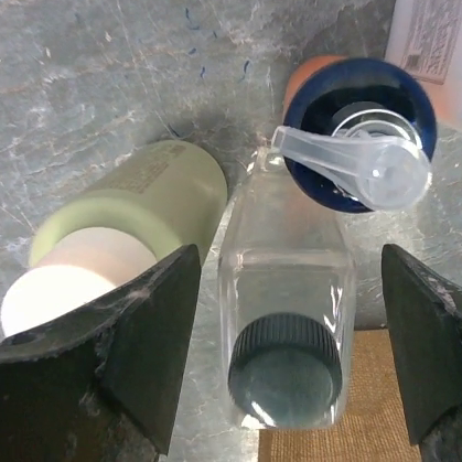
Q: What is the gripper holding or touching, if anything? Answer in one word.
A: Nothing
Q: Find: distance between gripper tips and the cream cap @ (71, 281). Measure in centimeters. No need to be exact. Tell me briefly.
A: The distance separating the cream cap @ (71, 281) from the fingertips is 7 cm.
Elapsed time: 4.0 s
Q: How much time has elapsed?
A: The elapsed time is 4.0 s.
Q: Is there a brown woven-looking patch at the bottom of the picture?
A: Yes, there is a brown woven-looking patch at the bottom.
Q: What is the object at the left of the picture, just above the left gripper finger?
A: A green bottle with a pale cap
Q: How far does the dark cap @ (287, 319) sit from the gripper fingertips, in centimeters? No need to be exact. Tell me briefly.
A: The separation between the fingertips and the dark cap @ (287, 319) measures 3 cm.
